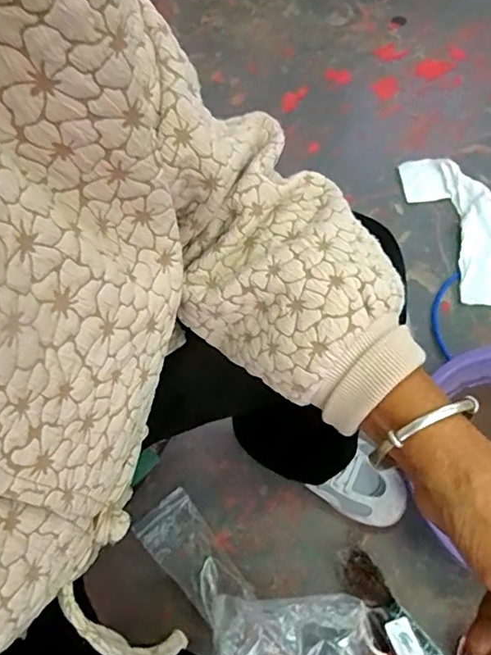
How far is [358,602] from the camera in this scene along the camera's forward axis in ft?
2.079

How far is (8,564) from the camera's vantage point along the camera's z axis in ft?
0.641

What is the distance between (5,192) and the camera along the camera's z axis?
0.168 metres

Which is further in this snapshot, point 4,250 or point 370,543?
point 370,543

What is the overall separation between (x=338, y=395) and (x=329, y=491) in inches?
17.71

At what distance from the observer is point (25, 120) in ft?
0.593

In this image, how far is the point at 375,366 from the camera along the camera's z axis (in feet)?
0.873

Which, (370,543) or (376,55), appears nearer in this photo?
(370,543)

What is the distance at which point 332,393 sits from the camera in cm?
27.8

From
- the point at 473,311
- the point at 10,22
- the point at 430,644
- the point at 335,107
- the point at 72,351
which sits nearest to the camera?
the point at 10,22

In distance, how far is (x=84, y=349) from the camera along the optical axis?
209 mm

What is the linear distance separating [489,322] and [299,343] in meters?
0.688

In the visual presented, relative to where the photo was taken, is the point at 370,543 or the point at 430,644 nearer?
the point at 430,644

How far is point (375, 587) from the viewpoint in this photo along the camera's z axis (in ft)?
2.143

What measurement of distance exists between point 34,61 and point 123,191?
0.203ft

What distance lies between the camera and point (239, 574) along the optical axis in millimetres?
674

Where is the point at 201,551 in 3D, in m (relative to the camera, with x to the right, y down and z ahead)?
(-0.057, 0.289, 0.693)

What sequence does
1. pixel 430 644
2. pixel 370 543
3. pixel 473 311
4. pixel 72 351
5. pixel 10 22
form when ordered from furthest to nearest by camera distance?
pixel 473 311 → pixel 370 543 → pixel 430 644 → pixel 72 351 → pixel 10 22

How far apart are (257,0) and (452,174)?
0.701m

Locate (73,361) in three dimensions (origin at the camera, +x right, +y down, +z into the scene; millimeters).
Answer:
(-66, 13, 204)

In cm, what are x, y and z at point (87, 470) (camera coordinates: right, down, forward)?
(-6.8, 6.1, 22.9)

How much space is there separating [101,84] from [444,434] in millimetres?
206

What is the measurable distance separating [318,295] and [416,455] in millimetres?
91
